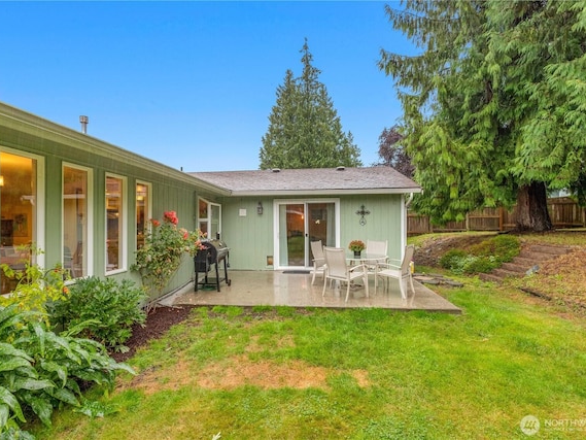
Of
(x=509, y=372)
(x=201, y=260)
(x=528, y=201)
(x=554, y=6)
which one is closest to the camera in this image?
(x=509, y=372)

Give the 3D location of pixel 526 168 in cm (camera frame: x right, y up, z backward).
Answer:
(606, 133, -803)

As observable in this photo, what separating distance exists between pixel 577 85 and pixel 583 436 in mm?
8103

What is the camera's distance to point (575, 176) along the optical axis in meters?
7.73

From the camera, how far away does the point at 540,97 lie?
26.3 feet

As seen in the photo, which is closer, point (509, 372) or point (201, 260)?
point (509, 372)

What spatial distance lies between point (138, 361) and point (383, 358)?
8.40ft

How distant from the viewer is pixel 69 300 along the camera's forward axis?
3.19m

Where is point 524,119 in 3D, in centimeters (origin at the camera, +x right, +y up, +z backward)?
(643, 280, -860)

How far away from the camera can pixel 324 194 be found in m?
7.71

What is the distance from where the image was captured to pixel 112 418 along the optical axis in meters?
2.22

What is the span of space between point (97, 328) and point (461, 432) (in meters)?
3.41

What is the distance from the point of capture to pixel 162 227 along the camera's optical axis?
16.1 feet

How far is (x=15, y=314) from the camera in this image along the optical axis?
2353 mm

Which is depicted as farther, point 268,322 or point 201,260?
point 201,260

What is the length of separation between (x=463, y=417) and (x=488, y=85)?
9.98m

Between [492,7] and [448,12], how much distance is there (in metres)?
1.54

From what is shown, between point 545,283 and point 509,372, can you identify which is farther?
point 545,283

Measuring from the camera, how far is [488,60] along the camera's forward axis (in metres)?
8.42

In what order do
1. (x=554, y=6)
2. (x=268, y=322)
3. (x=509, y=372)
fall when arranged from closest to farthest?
(x=509, y=372)
(x=268, y=322)
(x=554, y=6)

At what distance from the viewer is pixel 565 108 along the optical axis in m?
7.57

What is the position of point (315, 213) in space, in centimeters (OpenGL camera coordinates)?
(59, 16, -805)

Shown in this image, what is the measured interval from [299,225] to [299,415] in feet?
19.7
